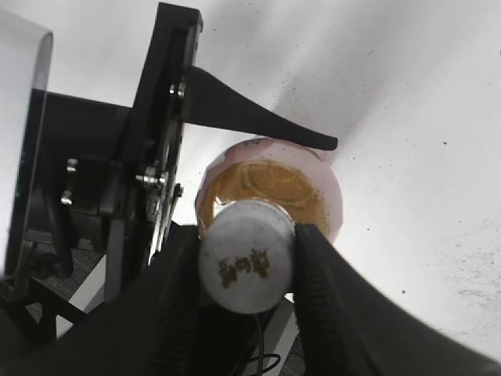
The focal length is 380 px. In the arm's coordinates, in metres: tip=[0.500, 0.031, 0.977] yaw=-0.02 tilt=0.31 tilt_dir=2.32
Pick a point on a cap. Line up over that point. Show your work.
Cap: pixel (246, 265)
Going straight down, the gripper lands at: (248, 254)
Gap right in the image ≈ 0.003 m
Gap up in the image ≈ 0.002 m
Image right, in the arm's axes = (cos(yaw), sin(yaw)) = (cos(-0.02), sin(-0.02)) = (1.000, -0.020)
Image up, in the arm's axes = (-sin(yaw), cos(yaw)) = (0.020, 1.000)
Move = gap right × image right + gap up × image up = 0.003 × (1.000, -0.020) + 0.002 × (0.020, 1.000) = (0.003, 0.002) m
Target = tip + move = (0.500, 0.031) + (0.003, 0.002) = (0.503, 0.033) m
Distance to move = √(0.003² + 0.002²) = 0.004 m
Lined up already (within 0.02 m)? 0.004 < 0.02, so yes
